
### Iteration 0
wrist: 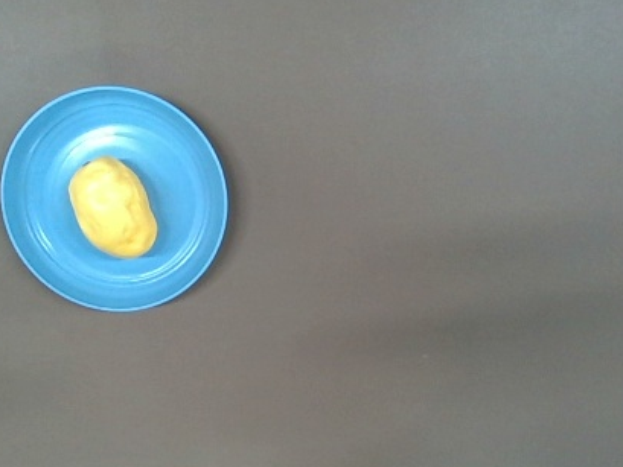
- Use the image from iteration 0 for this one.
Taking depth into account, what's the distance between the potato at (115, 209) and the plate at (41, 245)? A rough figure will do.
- Around 4 in
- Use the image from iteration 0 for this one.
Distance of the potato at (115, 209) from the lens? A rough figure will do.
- Around 19 in

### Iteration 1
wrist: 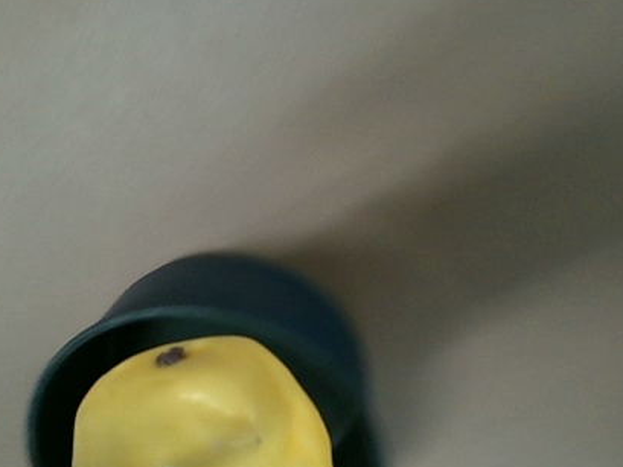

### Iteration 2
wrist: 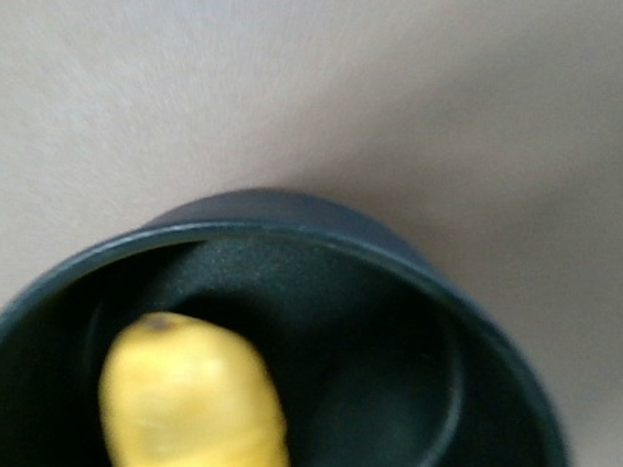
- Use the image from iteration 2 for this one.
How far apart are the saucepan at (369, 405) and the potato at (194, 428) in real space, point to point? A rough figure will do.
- Around 3 in
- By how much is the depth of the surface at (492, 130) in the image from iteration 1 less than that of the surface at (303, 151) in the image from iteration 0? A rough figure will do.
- 10 in
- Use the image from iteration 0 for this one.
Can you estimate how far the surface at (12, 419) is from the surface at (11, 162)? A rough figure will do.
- Around 10 in
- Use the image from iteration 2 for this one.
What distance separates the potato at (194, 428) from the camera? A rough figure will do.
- Around 7 in
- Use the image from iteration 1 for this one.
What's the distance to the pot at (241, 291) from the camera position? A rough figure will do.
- Around 11 in
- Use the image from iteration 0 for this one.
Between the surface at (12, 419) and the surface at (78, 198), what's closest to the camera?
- The surface at (78, 198)
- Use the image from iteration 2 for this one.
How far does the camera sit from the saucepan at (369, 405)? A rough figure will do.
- Around 9 in
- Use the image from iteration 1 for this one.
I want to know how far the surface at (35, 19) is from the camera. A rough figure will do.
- Around 11 in
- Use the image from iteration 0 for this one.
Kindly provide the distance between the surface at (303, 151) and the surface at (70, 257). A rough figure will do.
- Around 9 in
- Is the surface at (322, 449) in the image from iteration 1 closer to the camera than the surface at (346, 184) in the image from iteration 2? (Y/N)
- Y
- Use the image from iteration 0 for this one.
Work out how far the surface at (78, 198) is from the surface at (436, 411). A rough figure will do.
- Around 16 in
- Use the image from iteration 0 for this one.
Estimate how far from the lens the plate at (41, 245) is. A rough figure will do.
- Around 20 in
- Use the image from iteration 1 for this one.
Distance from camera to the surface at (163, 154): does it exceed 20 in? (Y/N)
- N
